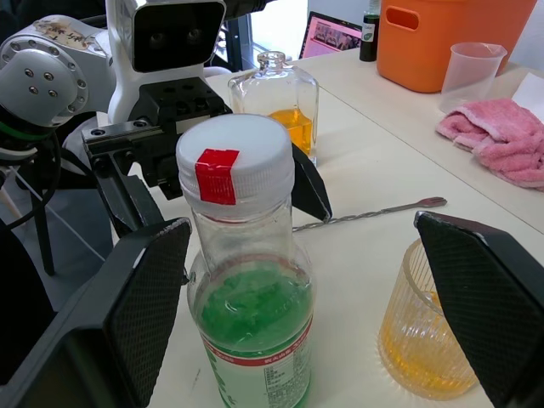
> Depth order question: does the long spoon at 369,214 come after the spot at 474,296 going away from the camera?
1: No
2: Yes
2
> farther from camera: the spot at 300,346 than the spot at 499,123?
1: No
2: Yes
1
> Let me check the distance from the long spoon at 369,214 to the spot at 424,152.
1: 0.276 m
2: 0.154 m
2
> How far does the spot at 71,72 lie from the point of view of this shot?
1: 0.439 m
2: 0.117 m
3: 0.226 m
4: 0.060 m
3
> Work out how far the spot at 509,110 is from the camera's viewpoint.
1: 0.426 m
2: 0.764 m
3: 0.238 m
1
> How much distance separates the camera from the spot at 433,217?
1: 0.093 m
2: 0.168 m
1
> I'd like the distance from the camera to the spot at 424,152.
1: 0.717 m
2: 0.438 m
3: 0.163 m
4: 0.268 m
2
